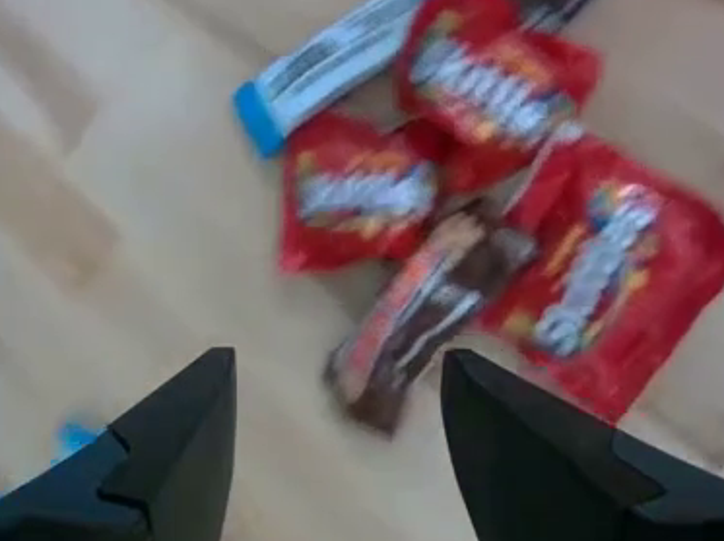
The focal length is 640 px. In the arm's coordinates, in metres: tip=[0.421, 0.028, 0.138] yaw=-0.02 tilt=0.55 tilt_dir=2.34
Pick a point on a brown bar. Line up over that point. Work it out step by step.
Brown bar: at (426, 330)
Going straight down, the gripper lands at: (469, 335)
Gap right in the image ≈ -0.014 m
Gap up in the image ≈ 0.002 m
Image right, in the arm's axes = (cos(yaw), sin(yaw)) = (cos(-0.02), sin(-0.02)) = (1.000, -0.020)
Image up, in the arm's axes = (-sin(yaw), cos(yaw)) = (0.020, 1.000)
Move = gap right × image right + gap up × image up = -0.014 × (1.000, -0.020) + 0.002 × (0.020, 1.000) = (-0.014, 0.002) m
Target = tip + move = (0.421, 0.028) + (-0.014, 0.002) = (0.407, 0.030) m
Length of the move = √((-0.014)² + 0.002²) = 0.014 m
Lined up already (within 0.02 m)? 0.014 < 0.02, so yes
